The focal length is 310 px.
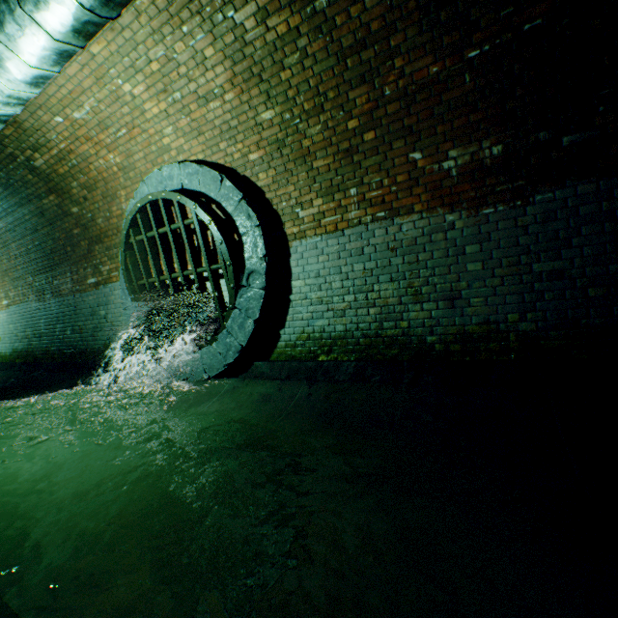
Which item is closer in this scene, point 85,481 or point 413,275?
point 85,481

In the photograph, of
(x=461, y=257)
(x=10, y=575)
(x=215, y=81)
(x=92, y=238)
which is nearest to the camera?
(x=10, y=575)

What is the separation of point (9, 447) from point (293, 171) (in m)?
4.92

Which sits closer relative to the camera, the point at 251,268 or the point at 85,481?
the point at 85,481

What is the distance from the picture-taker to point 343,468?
7.73ft

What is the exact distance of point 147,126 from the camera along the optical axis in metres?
4.61

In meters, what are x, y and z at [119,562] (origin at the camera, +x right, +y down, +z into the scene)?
(-1.05, 1.40, 1.71)

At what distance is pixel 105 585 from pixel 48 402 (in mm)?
5480

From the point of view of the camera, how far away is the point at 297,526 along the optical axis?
6.20ft

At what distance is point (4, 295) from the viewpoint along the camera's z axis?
933cm

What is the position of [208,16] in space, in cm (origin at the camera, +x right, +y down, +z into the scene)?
(-110, -318, 337)

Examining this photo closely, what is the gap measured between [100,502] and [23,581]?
2.37 feet

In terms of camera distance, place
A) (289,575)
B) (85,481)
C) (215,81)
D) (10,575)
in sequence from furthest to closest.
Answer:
(215,81) → (85,481) → (10,575) → (289,575)

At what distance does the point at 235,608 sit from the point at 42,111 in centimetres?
667

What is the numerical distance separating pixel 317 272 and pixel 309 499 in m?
2.66

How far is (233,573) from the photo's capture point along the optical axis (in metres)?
1.57

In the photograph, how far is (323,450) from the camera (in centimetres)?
264

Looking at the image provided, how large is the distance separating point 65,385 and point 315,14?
302 inches

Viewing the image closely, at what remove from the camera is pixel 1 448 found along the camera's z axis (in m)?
3.73

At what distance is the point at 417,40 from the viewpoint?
305 cm

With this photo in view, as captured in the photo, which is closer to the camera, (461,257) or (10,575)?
(10,575)

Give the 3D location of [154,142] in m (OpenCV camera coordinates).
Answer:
(-2.38, -2.57, 4.77)

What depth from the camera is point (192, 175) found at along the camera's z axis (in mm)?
4598
